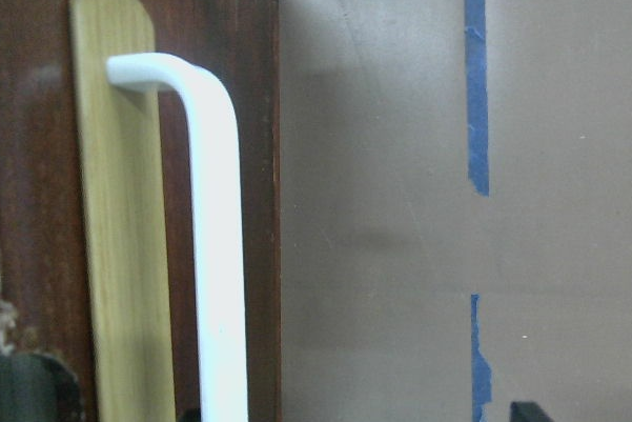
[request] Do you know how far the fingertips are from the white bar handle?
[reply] Around 12.3 cm.
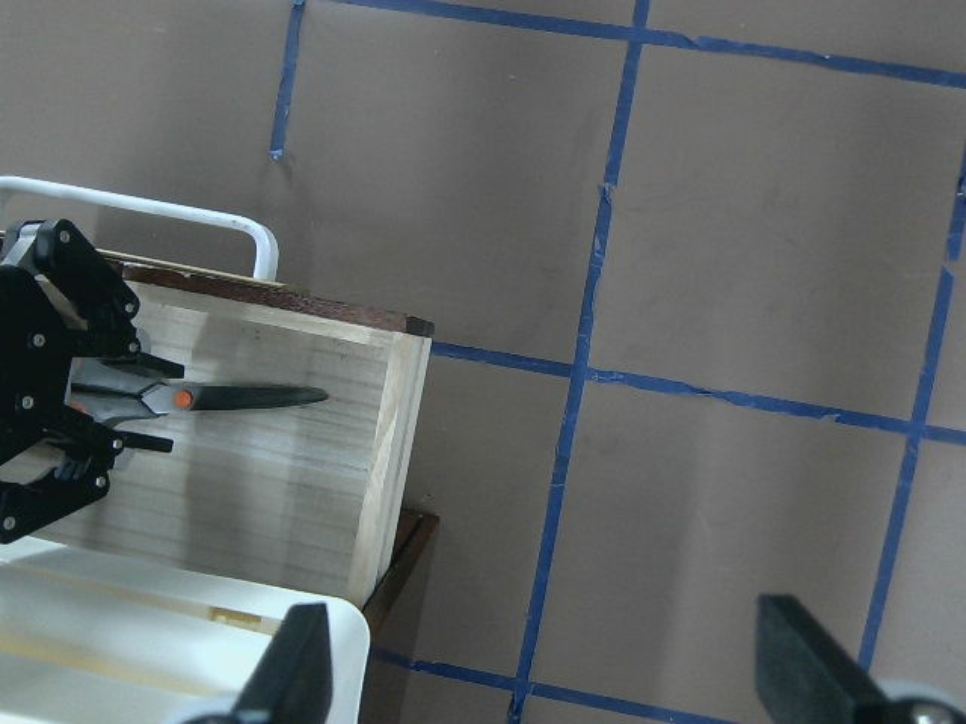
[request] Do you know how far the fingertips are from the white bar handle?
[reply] Around 37.6 cm.
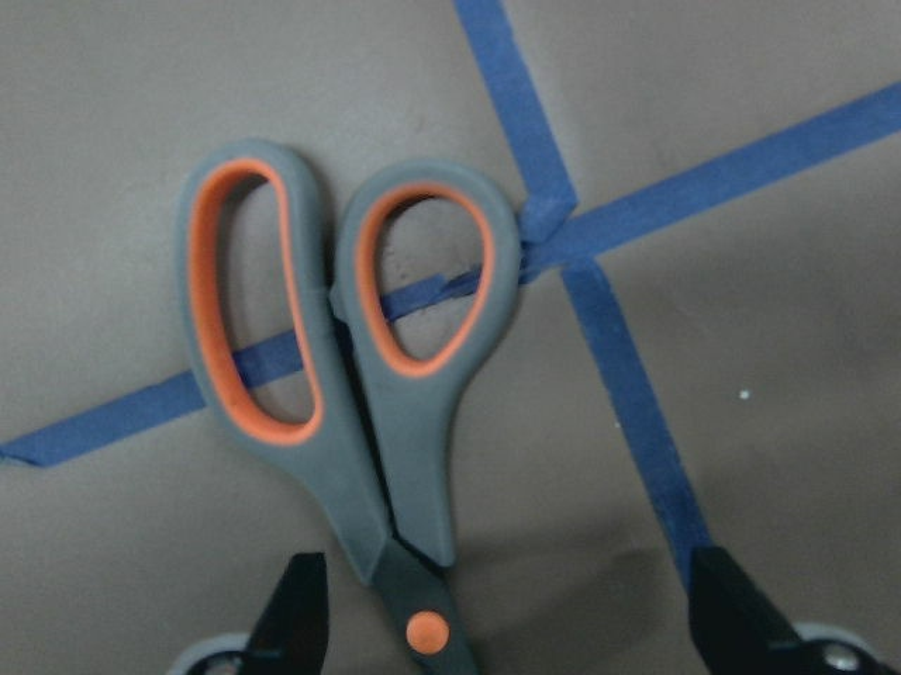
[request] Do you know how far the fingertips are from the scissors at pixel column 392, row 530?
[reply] Around 3.0 cm.
